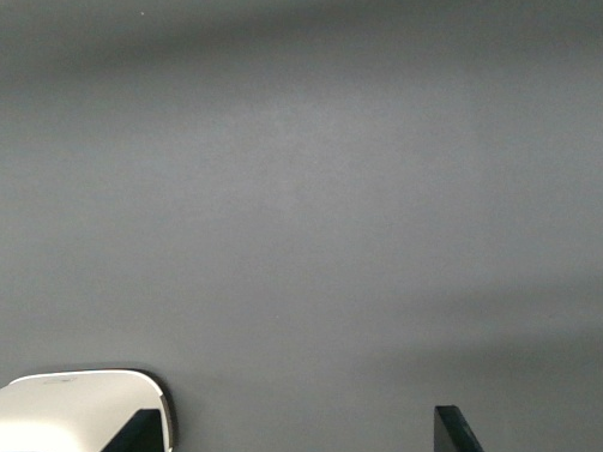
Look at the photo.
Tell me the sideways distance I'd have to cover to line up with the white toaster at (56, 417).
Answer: That's 10.2 in to the left.
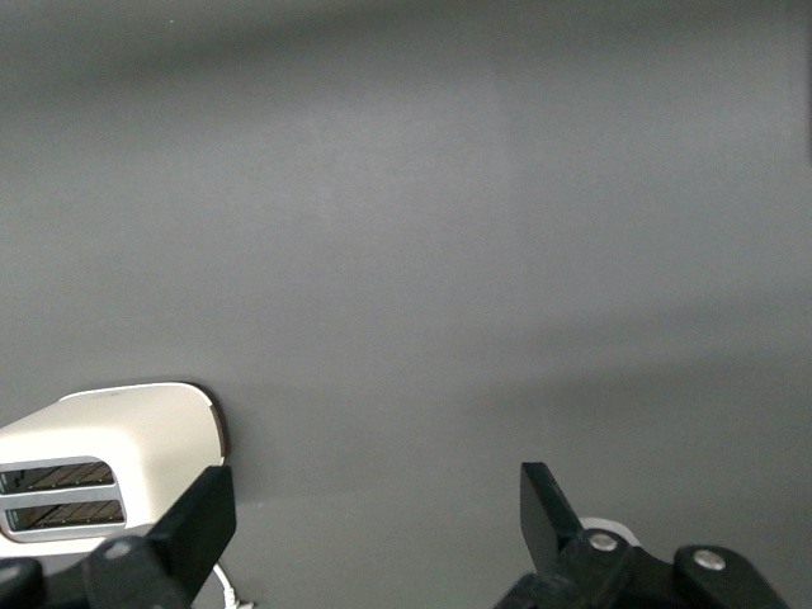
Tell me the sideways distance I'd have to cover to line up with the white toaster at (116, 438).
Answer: That's 11.0 in to the left.
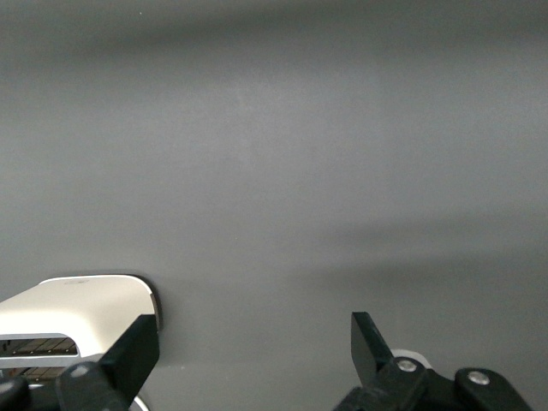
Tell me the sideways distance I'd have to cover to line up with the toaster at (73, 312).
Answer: That's 10.2 in to the left.
